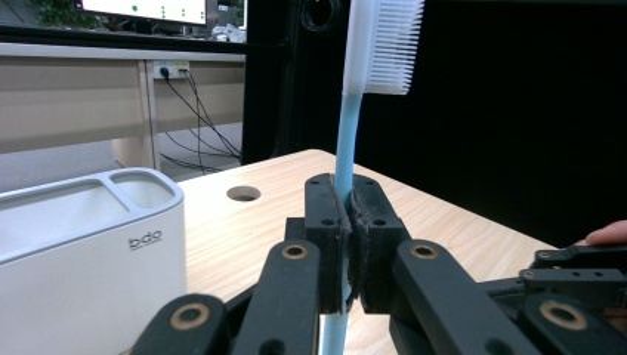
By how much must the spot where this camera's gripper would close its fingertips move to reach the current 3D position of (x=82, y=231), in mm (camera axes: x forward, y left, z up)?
(65, 139, -23)

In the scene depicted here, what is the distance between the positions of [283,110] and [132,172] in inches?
49.86

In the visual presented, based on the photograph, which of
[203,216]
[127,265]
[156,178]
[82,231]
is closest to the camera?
[82,231]

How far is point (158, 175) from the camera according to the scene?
251 millimetres

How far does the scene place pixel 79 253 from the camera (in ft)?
0.585

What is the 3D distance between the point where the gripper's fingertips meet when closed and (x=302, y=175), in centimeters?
45.4

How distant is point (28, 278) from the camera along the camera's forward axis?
6.51 inches

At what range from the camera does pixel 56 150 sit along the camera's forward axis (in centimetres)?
207.2

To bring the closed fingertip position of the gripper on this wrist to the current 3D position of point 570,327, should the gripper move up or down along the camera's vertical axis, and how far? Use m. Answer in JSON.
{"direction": "down", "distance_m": 0.017}

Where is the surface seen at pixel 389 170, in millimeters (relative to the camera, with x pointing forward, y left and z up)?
(1314, -312, 29)

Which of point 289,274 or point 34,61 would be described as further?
point 34,61

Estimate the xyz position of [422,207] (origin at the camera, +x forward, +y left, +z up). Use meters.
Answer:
(0.505, -0.171, -0.047)

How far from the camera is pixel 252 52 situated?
1277 mm

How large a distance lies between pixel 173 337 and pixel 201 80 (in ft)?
5.831

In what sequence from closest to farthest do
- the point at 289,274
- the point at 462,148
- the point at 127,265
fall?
the point at 289,274, the point at 127,265, the point at 462,148

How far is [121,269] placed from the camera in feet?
0.665

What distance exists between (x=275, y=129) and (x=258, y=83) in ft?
0.769

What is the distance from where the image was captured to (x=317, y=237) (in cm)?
8.0

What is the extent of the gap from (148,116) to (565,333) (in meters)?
1.718

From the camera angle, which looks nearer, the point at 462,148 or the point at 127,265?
the point at 127,265

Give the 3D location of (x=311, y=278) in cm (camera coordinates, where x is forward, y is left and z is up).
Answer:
(6.3, 0.0, -2.0)

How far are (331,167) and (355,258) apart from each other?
1.732 ft

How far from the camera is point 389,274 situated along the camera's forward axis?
8.1 centimetres

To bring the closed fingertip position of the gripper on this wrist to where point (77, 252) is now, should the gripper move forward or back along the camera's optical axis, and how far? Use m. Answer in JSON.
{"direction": "forward", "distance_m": 0.064}

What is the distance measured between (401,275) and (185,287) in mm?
232

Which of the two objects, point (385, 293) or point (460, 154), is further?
point (460, 154)

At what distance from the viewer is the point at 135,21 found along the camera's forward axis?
1.664m
